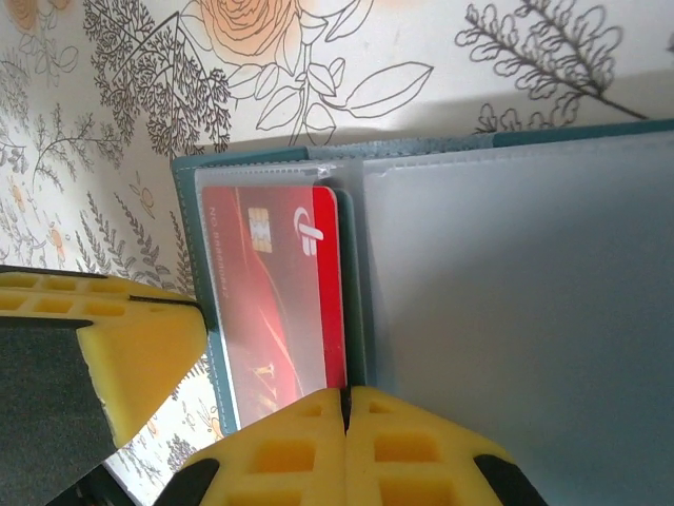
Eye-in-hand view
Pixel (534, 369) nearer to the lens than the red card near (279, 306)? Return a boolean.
true
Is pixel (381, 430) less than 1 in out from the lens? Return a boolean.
false
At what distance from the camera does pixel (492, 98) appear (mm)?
70 mm
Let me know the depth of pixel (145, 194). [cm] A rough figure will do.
16 cm
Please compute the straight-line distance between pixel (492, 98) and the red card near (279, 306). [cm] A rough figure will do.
7 cm
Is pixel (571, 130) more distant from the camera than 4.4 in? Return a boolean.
false
